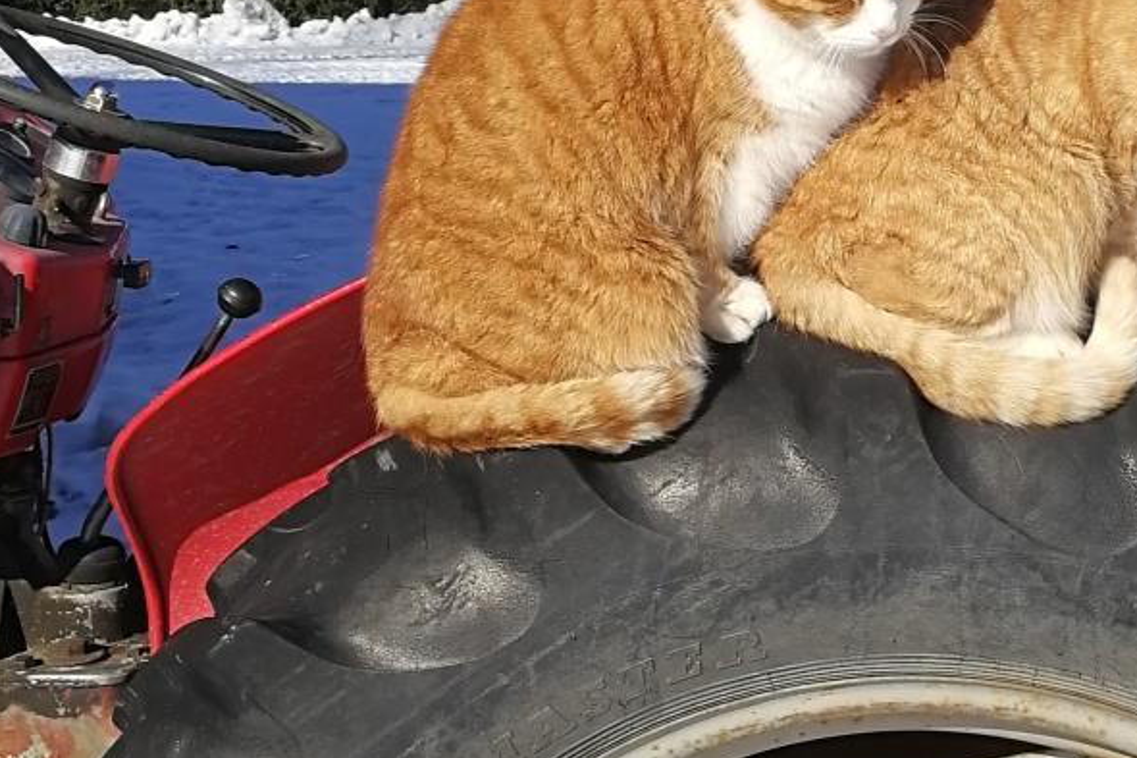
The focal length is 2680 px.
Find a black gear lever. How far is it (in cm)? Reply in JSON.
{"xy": [224, 321], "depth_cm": 223.0}
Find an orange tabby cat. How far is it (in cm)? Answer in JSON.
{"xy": [1095, 130], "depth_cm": 194.4}
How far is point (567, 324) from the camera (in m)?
1.785
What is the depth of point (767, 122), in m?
2.037
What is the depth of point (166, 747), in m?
1.565
